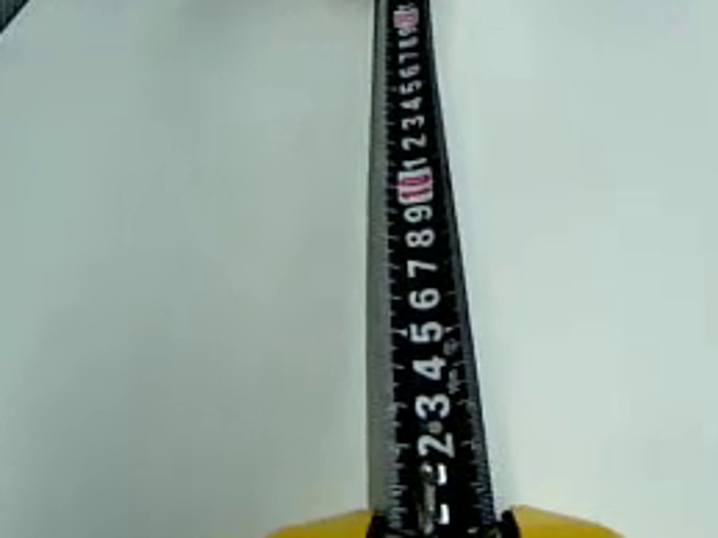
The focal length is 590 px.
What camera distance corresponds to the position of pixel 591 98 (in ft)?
0.69

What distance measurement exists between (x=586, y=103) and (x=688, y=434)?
0.13 m

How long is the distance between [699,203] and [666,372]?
0.07 meters

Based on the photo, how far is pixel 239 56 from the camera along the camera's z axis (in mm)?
237

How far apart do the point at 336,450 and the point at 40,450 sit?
0.284ft

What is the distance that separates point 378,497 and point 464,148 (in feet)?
0.40

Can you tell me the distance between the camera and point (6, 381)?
0.515 ft

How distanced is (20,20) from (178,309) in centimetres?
24.3

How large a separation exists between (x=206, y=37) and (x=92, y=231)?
112mm

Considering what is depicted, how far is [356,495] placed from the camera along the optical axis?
5.33 inches

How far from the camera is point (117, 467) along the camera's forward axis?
142mm

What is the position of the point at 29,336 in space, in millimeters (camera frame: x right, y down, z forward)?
(-106, 23, 166)

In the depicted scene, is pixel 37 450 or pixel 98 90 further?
pixel 98 90

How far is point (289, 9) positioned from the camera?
10.07 inches

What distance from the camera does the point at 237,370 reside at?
0.16 m

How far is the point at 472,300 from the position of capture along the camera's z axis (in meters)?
0.16

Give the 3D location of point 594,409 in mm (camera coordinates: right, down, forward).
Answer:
(61, 38, 142)

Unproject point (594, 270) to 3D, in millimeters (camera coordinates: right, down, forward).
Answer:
(70, 1, 166)

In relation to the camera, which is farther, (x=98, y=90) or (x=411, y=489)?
(x=98, y=90)

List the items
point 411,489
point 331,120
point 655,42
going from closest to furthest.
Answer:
1. point 411,489
2. point 331,120
3. point 655,42

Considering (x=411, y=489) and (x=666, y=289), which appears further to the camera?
(x=666, y=289)

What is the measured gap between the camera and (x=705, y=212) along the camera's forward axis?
175mm

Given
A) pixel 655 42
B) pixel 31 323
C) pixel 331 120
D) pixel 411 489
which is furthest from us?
pixel 655 42
